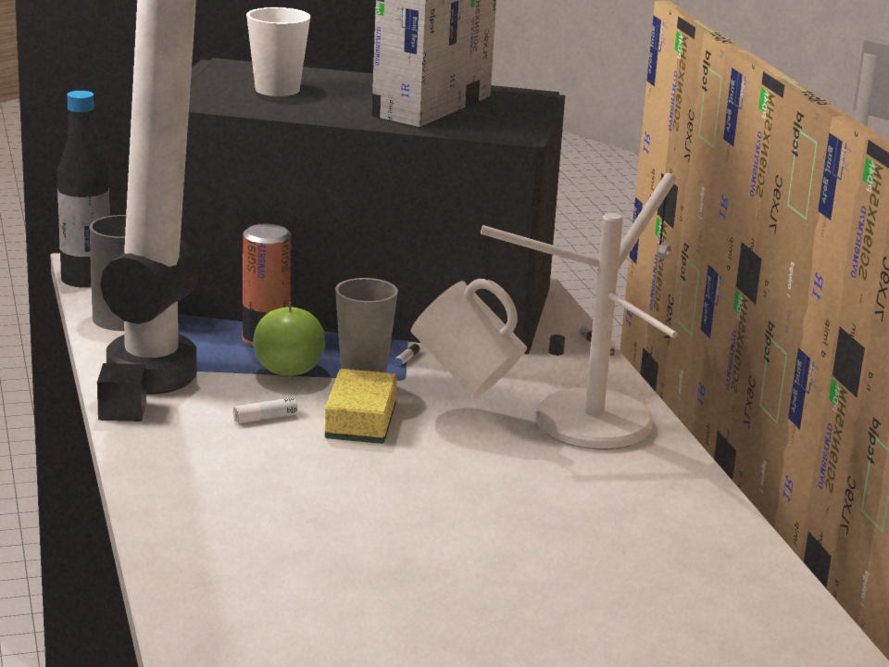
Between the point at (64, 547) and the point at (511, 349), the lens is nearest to the point at (511, 349).
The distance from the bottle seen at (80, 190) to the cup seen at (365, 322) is 0.4 metres.
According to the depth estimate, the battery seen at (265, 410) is 1.9 metres from the camera.
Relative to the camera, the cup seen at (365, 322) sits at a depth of 1.9 metres.
